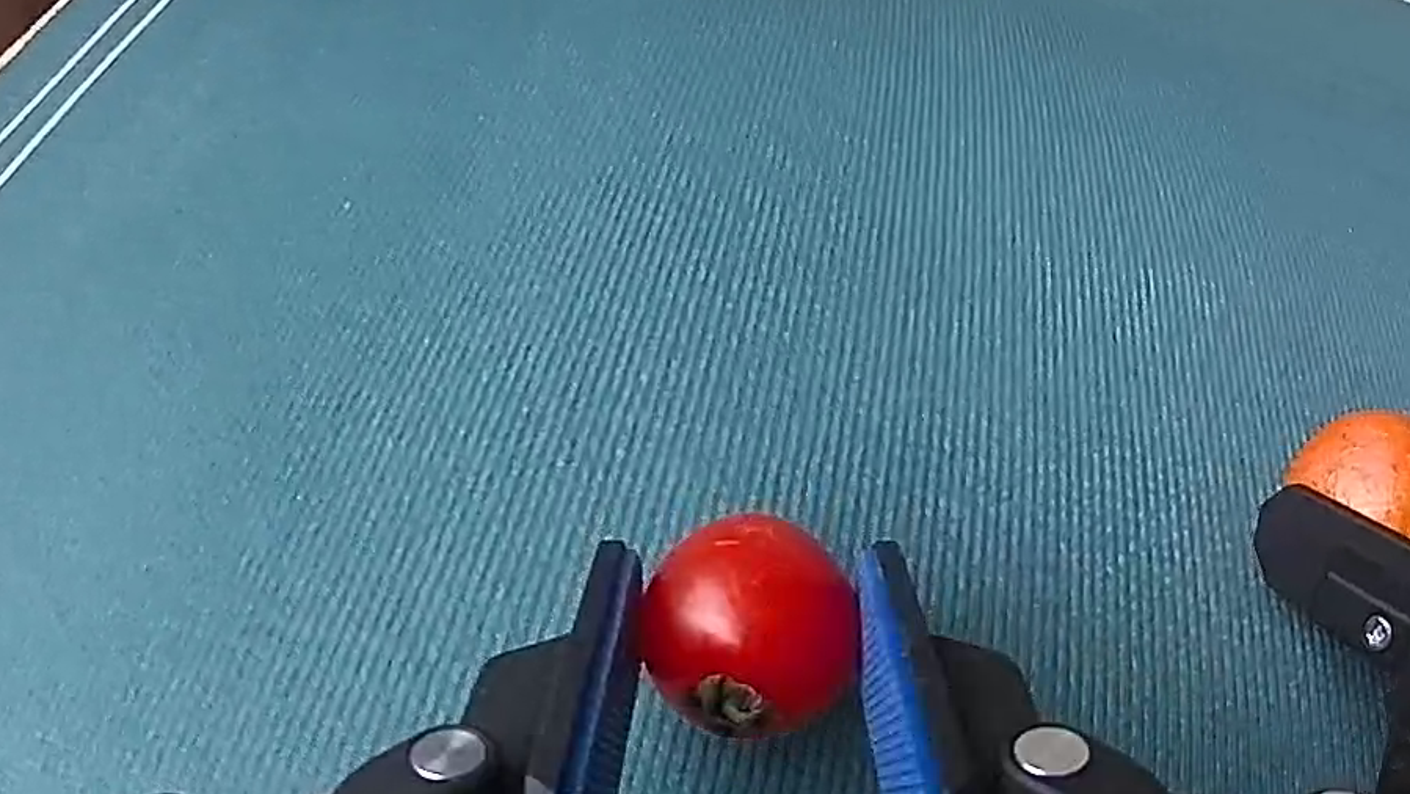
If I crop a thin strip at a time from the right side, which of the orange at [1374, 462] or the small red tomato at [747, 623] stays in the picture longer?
the small red tomato
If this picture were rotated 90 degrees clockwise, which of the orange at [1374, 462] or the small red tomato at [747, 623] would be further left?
the small red tomato
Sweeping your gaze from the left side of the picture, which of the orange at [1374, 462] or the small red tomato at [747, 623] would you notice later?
the orange
